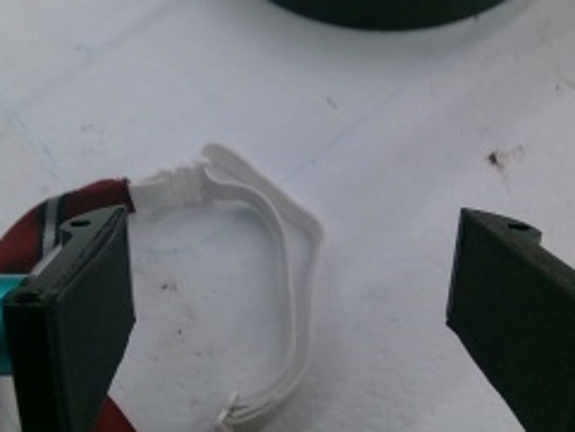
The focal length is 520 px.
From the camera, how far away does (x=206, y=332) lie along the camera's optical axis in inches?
6.23

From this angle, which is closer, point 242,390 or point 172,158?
point 242,390

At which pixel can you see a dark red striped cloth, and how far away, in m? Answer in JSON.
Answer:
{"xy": [48, 220], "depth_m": 0.159}

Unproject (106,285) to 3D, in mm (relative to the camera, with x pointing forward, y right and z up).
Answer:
(86, -31, -12)

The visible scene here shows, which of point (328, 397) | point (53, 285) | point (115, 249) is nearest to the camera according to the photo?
point (53, 285)

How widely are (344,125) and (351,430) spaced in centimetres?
9.9

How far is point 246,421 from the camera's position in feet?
0.492

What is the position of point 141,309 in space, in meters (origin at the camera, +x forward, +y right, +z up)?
(0.160, -0.046, -0.029)

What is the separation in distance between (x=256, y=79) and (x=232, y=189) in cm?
4.6

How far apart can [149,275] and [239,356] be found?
0.127ft

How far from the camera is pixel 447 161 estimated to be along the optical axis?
179 mm

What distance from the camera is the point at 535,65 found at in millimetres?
192

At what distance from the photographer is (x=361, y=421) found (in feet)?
0.495

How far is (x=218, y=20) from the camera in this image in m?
0.198

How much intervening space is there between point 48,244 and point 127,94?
6.3cm

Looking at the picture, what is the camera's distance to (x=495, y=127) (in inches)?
7.22

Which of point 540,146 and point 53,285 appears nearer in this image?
point 53,285

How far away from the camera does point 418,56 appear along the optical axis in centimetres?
19.3
